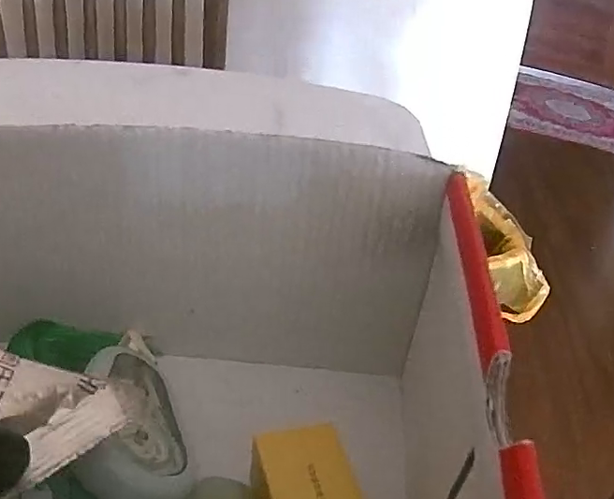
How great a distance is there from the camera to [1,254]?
0.26 m

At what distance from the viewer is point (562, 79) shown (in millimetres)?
2741

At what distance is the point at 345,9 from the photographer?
3.895 ft

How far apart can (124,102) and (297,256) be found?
0.29 m

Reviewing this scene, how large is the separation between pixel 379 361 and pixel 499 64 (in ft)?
3.50

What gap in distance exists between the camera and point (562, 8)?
2596mm

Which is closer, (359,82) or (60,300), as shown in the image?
(60,300)

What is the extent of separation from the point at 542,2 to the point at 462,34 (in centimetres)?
165.8

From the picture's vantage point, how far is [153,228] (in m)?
0.26

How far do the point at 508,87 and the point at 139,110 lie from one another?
3.079ft

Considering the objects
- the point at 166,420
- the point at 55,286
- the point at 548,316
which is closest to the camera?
the point at 166,420

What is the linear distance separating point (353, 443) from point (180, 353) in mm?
83

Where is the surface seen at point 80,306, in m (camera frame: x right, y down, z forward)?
(-0.093, 0.022, 0.278)

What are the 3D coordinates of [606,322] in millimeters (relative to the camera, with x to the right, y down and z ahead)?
(728, 140, 1581)

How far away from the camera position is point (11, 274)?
26.8 cm

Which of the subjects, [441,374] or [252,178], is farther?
[252,178]

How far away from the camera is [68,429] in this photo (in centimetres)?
18.9

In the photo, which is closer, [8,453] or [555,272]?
[8,453]

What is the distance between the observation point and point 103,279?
27.0 centimetres

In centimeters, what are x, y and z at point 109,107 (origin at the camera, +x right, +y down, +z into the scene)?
(-13.9, -10.8, 49.1)

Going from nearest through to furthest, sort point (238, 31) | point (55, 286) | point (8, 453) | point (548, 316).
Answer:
point (8, 453) < point (55, 286) < point (238, 31) < point (548, 316)

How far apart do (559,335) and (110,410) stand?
4.816 feet

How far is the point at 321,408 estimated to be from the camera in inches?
10.92
